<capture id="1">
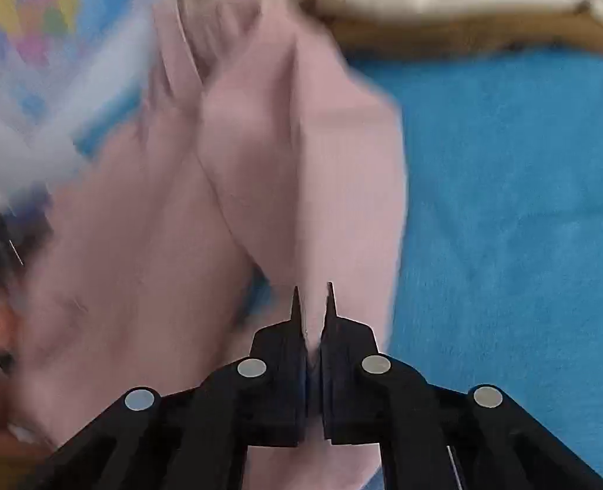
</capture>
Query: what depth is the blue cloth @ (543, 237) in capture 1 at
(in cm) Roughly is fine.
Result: Roughly 14 cm.
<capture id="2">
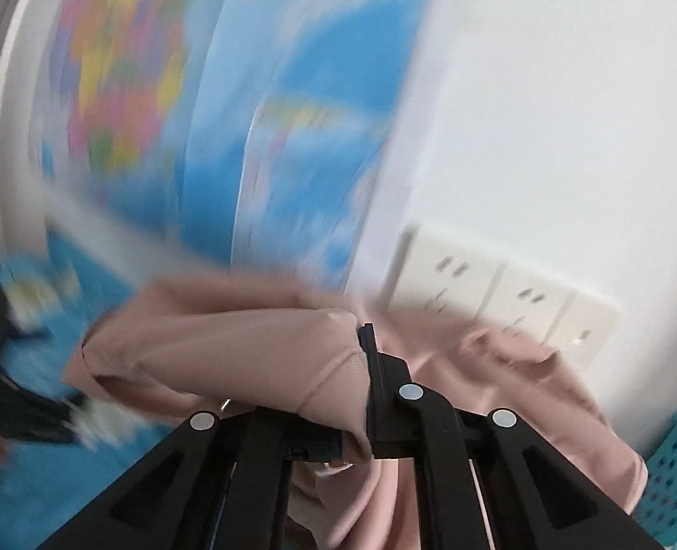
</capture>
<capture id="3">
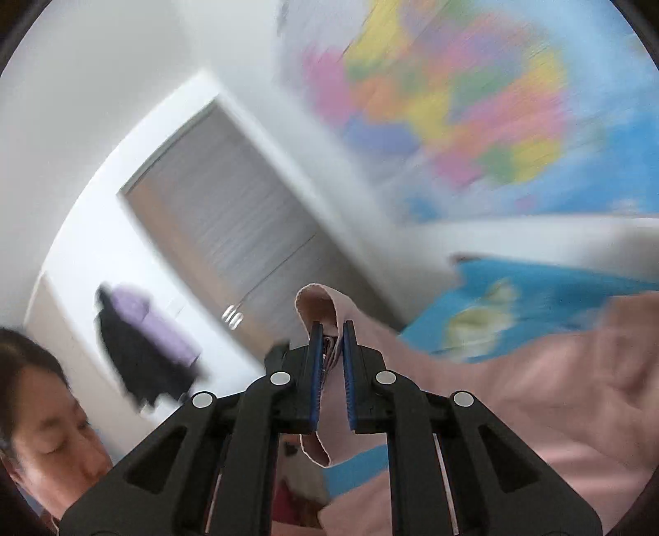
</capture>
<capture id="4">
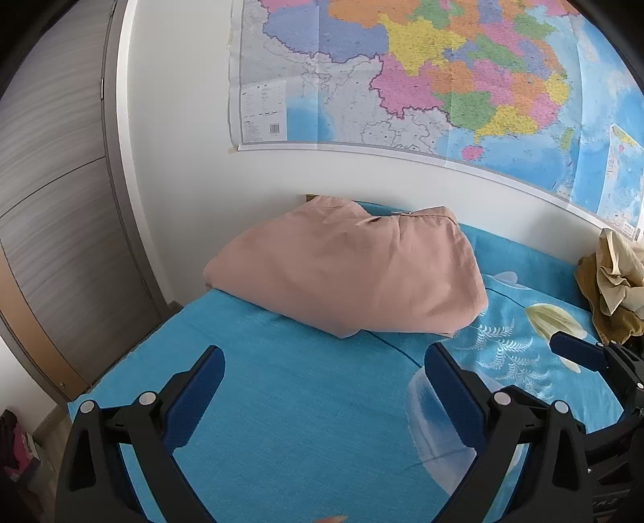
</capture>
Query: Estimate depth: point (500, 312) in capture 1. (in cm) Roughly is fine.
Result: About 14 cm.
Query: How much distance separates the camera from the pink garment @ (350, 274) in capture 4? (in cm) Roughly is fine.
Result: Looks like 25 cm.
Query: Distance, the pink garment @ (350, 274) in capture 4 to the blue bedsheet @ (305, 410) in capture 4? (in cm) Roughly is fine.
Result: Somewhere around 14 cm.
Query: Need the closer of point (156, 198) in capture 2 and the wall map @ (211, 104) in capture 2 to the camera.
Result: The wall map @ (211, 104) in capture 2 is closer to the camera.
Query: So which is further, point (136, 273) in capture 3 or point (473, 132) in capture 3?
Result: Point (136, 273) in capture 3 is the more distant one.
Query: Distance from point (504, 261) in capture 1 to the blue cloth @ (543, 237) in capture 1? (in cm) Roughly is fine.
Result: The distance is about 2 cm.
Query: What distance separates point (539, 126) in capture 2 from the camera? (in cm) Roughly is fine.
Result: That's 18 cm.
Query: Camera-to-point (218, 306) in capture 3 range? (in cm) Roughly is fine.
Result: 146 cm or so.
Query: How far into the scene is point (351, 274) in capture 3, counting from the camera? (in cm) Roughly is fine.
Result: It's roughly 156 cm from the lens.
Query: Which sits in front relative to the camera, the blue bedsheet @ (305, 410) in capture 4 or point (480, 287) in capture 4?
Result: The blue bedsheet @ (305, 410) in capture 4, it seems.
